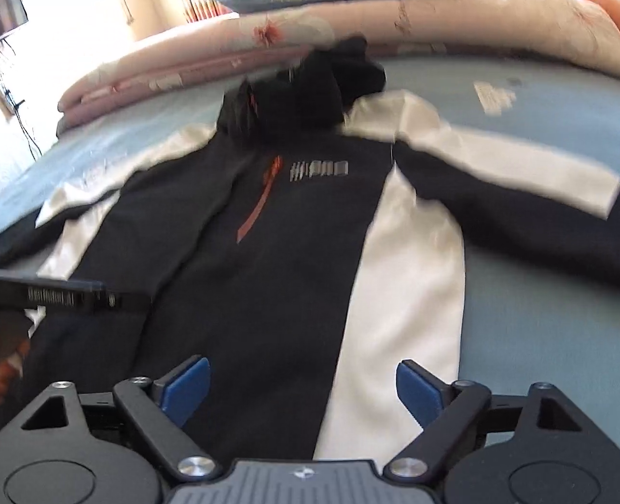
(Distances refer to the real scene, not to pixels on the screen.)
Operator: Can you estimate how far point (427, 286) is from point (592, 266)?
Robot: approx. 14.3 centimetres
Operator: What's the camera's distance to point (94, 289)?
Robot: approx. 22.8 centimetres
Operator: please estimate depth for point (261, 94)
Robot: approx. 47.9 centimetres
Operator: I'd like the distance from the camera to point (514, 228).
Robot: approx. 25.7 centimetres
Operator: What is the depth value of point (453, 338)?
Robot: approx. 22.4 centimetres
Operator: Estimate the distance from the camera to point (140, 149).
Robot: approx. 65.3 centimetres
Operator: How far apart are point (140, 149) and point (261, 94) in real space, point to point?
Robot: approx. 32.3 centimetres
